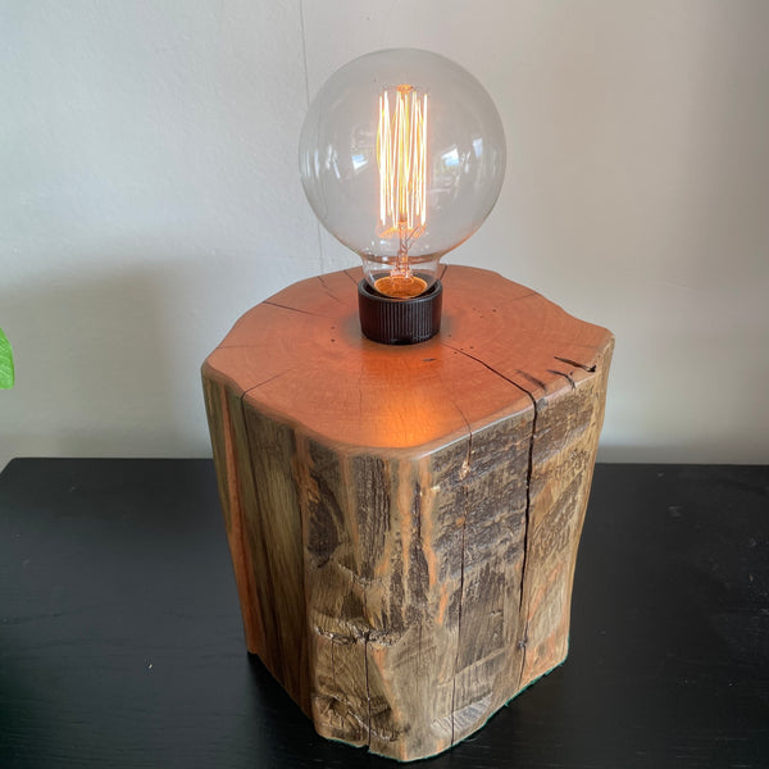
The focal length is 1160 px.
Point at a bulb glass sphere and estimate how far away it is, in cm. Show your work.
Location: (401, 162)
Endpoints: (399, 297), (404, 49)
Size in pixels = sqrt((404 - 399)^2 + (297 - 49)^2) = 248 px
Actual size ≈ 11.4 cm
Distance from the camera = focal length * actual size / size in pixels = 1160 * 11.4 / 248 = 53.3 cm
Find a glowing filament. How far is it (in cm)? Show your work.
Location: (403, 164)
Endpoints: (403, 85), (406, 268)
Size in pixels = sqrt((406 - 403)^2 + (268 - 85)^2) = 183 px
Actual size ≈ 8.4 cm
Distance from the camera = focal length * actual size / size in pixels = 1160 * 8.4 / 183 = 53.2 cm
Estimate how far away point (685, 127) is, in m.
0.664
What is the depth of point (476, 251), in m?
0.714
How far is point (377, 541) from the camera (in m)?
0.503
